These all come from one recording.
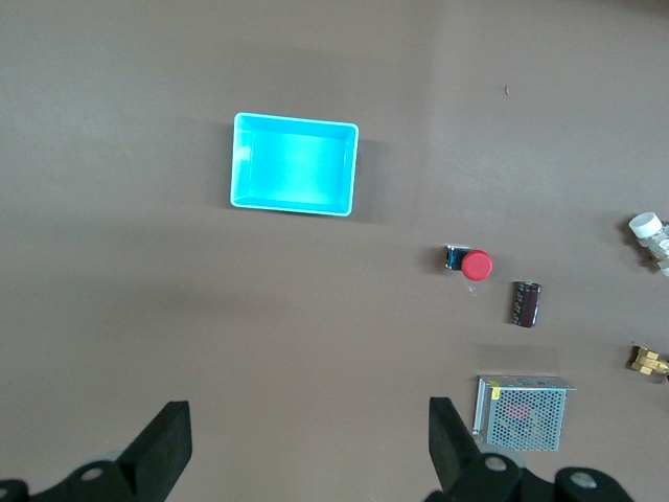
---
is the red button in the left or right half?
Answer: Right.
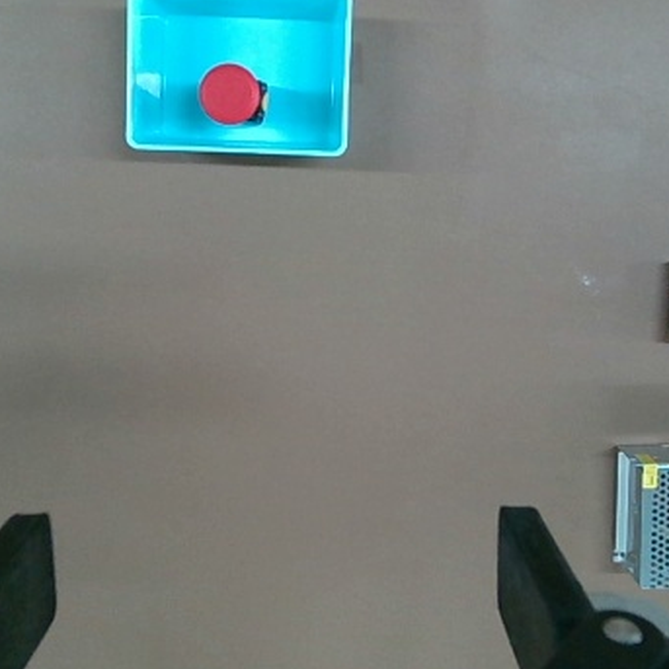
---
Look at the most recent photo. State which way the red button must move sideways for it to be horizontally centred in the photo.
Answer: Right.
